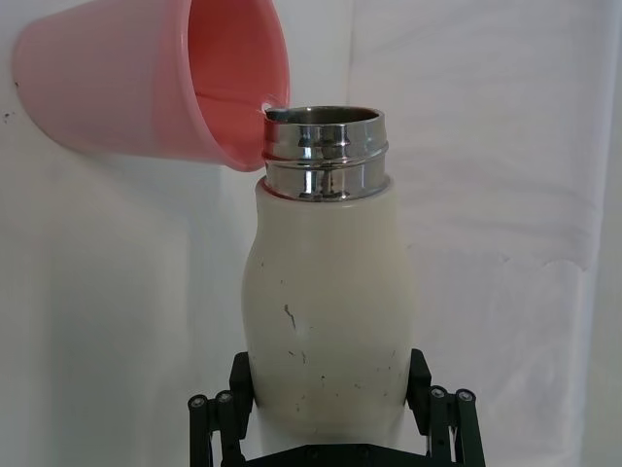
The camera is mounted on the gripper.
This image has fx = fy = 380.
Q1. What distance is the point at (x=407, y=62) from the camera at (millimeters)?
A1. About 479 millimeters.

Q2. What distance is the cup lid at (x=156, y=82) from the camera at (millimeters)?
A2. About 108 millimeters.

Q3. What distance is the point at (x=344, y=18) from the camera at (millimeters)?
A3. About 477 millimeters.

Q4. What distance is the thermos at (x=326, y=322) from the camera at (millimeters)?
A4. About 122 millimeters.

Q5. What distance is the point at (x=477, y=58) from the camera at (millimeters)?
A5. About 447 millimeters.

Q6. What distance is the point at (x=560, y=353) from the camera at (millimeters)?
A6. About 424 millimeters.

